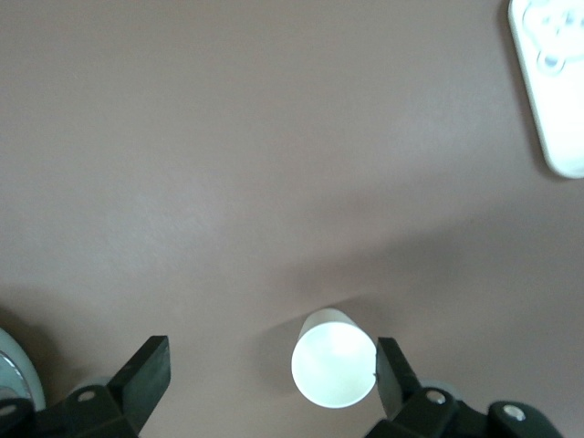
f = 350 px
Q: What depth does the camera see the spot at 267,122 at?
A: 385 millimeters
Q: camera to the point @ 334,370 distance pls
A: 314 millimeters
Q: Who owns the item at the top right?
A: Can't tell from the photo.
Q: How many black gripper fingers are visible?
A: Two.
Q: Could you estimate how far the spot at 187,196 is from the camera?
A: 385 millimeters
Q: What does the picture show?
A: A robot gripper's two black fingers over a plain greyish surface, with a white round-ended object by the right finger and other pale objects at the photo's edges.
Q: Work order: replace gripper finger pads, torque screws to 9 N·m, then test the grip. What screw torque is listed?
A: 9 N·m.
